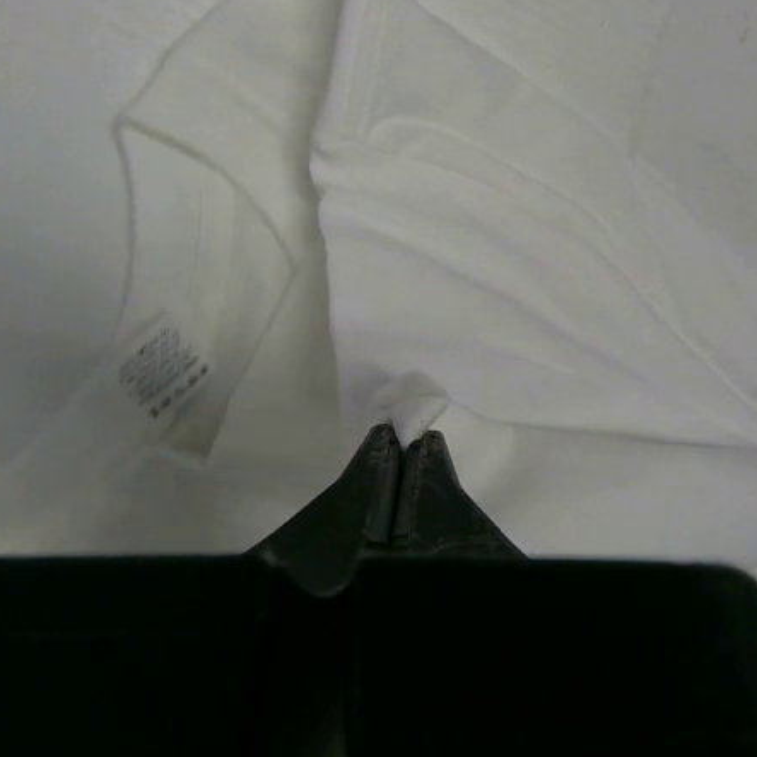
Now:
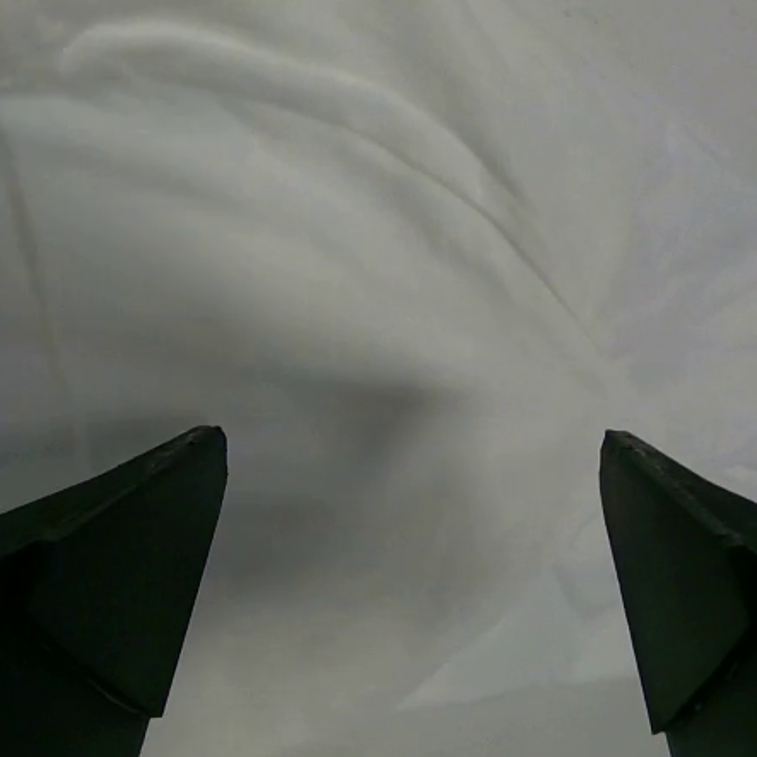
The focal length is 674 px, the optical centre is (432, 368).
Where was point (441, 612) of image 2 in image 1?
hidden
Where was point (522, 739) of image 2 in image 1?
out of view
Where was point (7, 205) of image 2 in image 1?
[289, 314]
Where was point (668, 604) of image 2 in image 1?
on the gripper
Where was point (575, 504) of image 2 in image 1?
hidden
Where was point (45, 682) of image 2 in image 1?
on the gripper
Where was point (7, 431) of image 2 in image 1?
[255, 454]
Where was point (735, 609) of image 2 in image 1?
on the gripper
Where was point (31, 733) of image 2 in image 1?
on the gripper
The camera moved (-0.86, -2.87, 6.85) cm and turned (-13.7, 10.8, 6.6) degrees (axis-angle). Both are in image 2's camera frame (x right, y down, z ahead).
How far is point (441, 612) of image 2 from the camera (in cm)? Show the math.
In image 1: hidden, so can't triangulate
Depth by eye ≈ 23.7 cm
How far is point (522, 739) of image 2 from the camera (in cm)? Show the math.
In image 1: out of view, so can't triangulate
Depth by eye ≈ 29.6 cm
